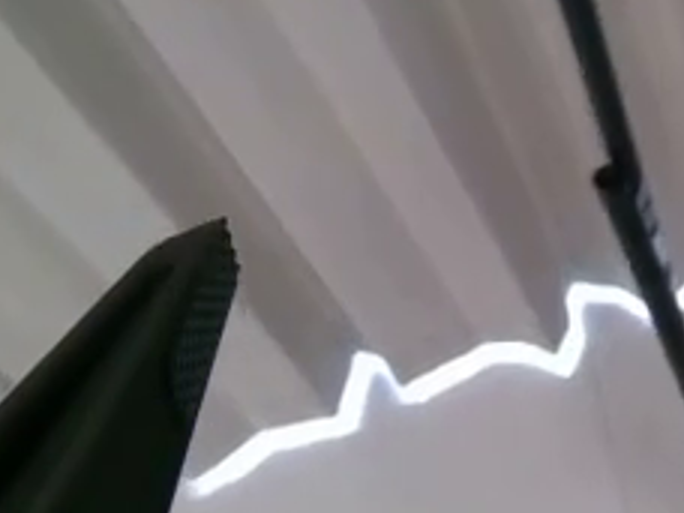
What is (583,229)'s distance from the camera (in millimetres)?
1315

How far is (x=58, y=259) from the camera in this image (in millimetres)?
1315

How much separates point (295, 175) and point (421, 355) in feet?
1.219

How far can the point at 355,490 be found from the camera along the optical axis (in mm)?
1376

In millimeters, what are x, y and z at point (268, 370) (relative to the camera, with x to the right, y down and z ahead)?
(-100, 166, 1457)

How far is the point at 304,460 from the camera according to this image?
144.6 centimetres

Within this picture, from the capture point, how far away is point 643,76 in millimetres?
1139

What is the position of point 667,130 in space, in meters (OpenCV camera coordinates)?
(0.412, -0.161, 1.195)

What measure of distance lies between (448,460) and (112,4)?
0.716 m

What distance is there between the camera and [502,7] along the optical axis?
1.074 m

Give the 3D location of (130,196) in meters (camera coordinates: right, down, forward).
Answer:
(-0.245, -0.071, 1.237)

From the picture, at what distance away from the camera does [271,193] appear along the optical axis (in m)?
1.254

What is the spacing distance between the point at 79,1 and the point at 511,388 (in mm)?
742

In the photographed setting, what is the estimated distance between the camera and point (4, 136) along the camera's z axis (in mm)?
1174

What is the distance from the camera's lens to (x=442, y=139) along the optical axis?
1.187 m

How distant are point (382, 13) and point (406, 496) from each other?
2.124 feet

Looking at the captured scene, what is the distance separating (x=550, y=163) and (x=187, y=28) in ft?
1.533
